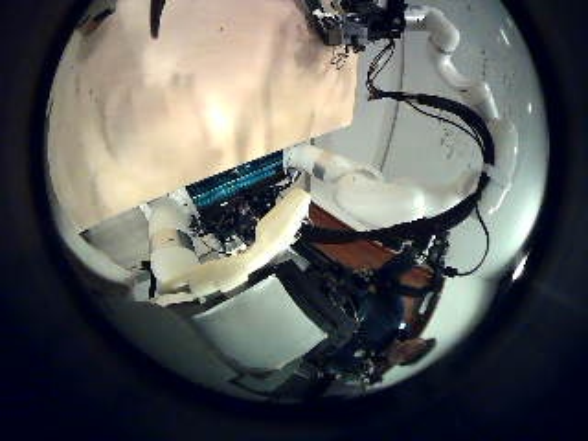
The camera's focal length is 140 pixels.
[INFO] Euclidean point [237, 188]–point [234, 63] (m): 0.356
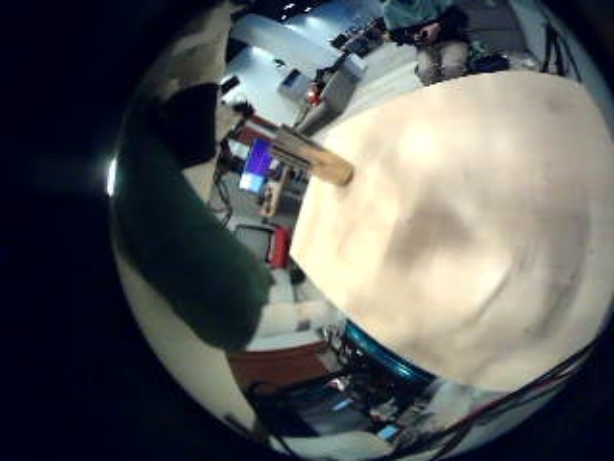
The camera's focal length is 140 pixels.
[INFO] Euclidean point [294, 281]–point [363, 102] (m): 3.092
